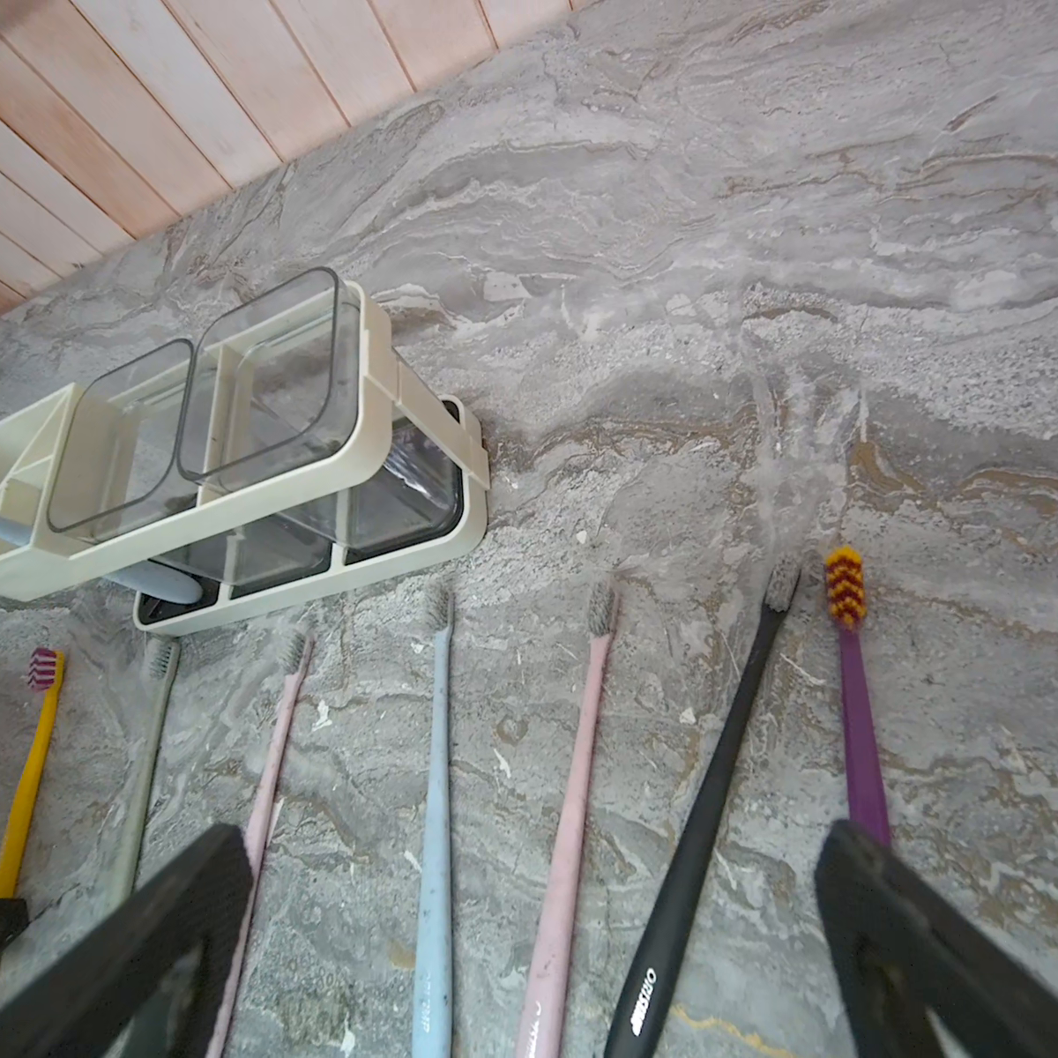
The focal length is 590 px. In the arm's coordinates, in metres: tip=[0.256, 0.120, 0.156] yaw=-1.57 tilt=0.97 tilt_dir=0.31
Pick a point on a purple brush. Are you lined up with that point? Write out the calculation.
Purple brush: pixel (859, 733)
Spot straight below the gripper: (701, 838)
Error right in the picture ≈ 0.057 m
Error up in the picture ≈ 0.032 m
Picture right, in the arm's axes = (cos(yaw), sin(yaw)) = (cos(-1.57), sin(-1.57)) = (0.001, -1.000)
Picture up, in the arm's axes = (-sin(yaw), cos(yaw)) = (1.000, 0.001)
Move = error right × picture right + error up × picture up = 0.057 × (0.001, -1.000) + 0.032 × (1.000, 0.001) = (0.032, -0.057) m
New position = tip + move = (0.256, 0.120) + (0.032, -0.057) = (0.288, 0.063) m
Distance to move = √(0.032² + (-0.057)²) = 0.065 m
Lined up (within 0.02 m)? 0.065 ≥ 0.02, so no
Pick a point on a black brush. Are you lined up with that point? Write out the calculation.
Black brush: pixel (724, 778)
Spot straight below the gripper: (701, 838)
Error right in the picture ≈ 0.010 m
Error up in the picture ≈ 0.019 m
Picture right, in the arm's axes = (cos(yaw), sin(yaw)) = (cos(-1.57), sin(-1.57)) = (0.001, -1.000)
Picture up, in the arm's axes = (-sin(yaw), cos(yaw)) = (1.000, 0.001)
Move = error right × picture right + error up × picture up = 0.010 × (0.001, -1.000) + 0.019 × (1.000, 0.001) = (0.019, -0.010) m
New position = tip + move = (0.256, 0.120) + (0.019, -0.010) = (0.275, 0.110) m
Distance to move = √(0.019² + (-0.010)²) = 0.021 m
Lined up (within 0.02 m)? 0.021 ≥ 0.02, so no
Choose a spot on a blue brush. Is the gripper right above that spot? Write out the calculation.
Blue brush: pixel (437, 778)
Spot straight below the gripper: (701, 838)
Error right in the picture ≈ -0.112 m
Error up in the picture ≈ 0.021 m
Picture right, in the arm's axes = (cos(yaw), sin(yaw)) = (cos(-1.57), sin(-1.57)) = (0.001, -1.000)
Picture up, in the arm's axes = (-sin(yaw), cos(yaw)) = (1.000, 0.001)
Move = error right × picture right + error up × picture up = -0.112 × (0.001, -1.000) + 0.021 × (1.000, 0.001) = (0.021, 0.112) m
New position = tip + move = (0.256, 0.120) + (0.021, 0.112) = (0.277, 0.232) m
Distance to move = √(0.021² + 0.112²) = 0.114 m
Lined up (within 0.02 m)? 0.114 ≥ 0.02, so no
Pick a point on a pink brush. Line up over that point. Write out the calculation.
Pink brush: pixel (273, 771)
Spot straight below the gripper: (701, 838)
Error right in the picture ≈ -0.208 m
Error up in the picture ≈ 0.025 m
Picture right, in the arm's axes = (cos(yaw), sin(yaw)) = (cos(-1.57), sin(-1.57)) = (0.001, -1.000)
Picture up, in the arm's axes = (-sin(yaw), cos(yaw)) = (1.000, 0.001)
Move = error right × picture right + error up × picture up = -0.208 × (0.001, -1.000) + 0.025 × (1.000, 0.001) = (0.025, 0.208) m
New position = tip + move = (0.256, 0.120) + (0.025, 0.208) = (0.281, 0.328) m
Distance to move = √(0.025² + 0.208²) = 0.209 m
Lined up before moving (within 0.02 m)? 0.209 ≥ 0.02, so no
